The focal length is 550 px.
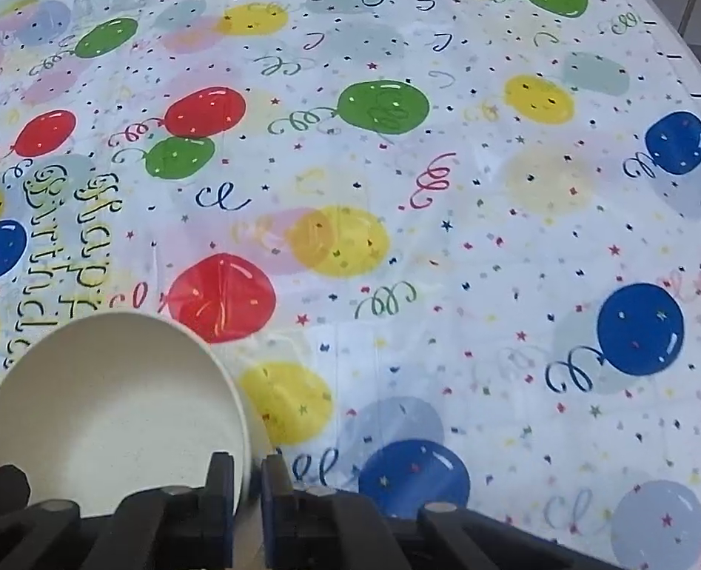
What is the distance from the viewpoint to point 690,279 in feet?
0.798

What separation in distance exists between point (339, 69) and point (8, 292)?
0.759 ft

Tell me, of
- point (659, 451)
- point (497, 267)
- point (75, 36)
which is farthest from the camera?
point (75, 36)

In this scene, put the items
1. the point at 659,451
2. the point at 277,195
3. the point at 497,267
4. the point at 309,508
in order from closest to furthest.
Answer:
1. the point at 309,508
2. the point at 659,451
3. the point at 497,267
4. the point at 277,195

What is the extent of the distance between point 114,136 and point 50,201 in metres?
0.056

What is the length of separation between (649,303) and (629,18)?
0.708 ft

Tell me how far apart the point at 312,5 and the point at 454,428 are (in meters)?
0.289

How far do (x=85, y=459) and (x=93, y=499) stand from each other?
0.015 meters

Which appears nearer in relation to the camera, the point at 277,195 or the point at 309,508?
the point at 309,508

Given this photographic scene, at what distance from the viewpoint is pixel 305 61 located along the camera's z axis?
12.63 inches

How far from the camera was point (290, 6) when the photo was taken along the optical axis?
13.78 inches

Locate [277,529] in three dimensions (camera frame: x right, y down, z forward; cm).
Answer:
(-1.2, 4.5, 9.4)

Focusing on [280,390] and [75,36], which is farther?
[75,36]

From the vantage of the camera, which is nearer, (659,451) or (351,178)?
(659,451)

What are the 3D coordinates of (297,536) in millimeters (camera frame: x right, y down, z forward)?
(-9, 45, 93)

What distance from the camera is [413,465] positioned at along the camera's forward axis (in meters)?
0.215

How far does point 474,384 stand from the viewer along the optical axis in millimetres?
228

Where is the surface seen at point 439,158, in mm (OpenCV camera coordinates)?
(47, -66, 281)

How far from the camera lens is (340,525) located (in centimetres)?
8.6

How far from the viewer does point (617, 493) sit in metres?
0.204

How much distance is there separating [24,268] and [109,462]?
0.156 meters

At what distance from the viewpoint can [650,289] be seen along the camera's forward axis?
24.3 cm

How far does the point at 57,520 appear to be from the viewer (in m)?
0.075
